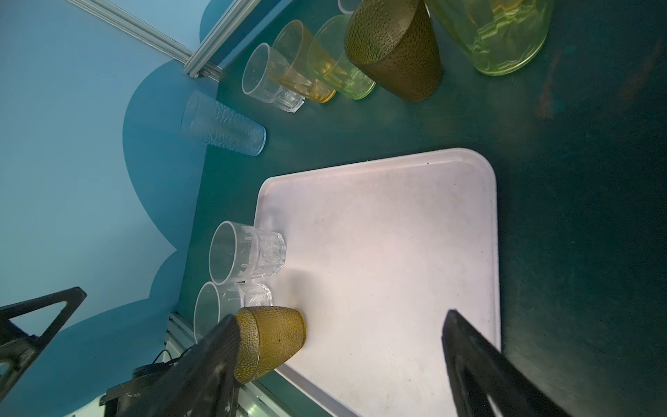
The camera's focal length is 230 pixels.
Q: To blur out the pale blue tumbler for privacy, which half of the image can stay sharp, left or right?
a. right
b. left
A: a.
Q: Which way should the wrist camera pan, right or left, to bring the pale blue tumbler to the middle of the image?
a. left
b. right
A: a.
